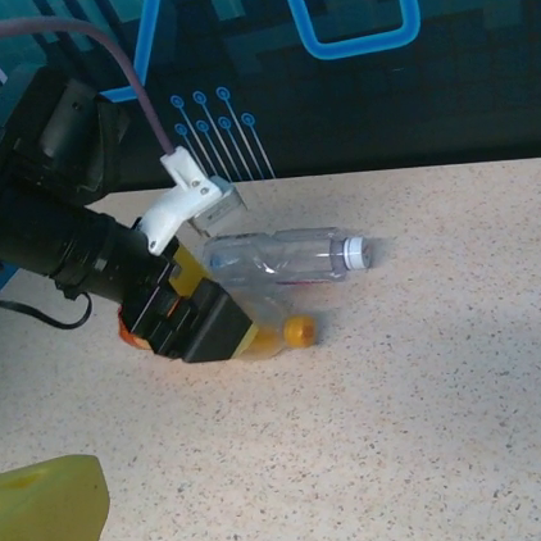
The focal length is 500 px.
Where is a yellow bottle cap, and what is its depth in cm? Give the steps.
Position in the image: (299, 327)
Opposite edges: (299, 316), (299, 348)
Size in the image = 348 - 316 = 32 px
Physical size: about 2.8 cm
Depth = focal length * physical size / size in the image = 500 * 2.8 / 32 = 43.8 cm
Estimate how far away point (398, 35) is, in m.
0.517
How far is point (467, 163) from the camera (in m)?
0.591
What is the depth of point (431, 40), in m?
0.511
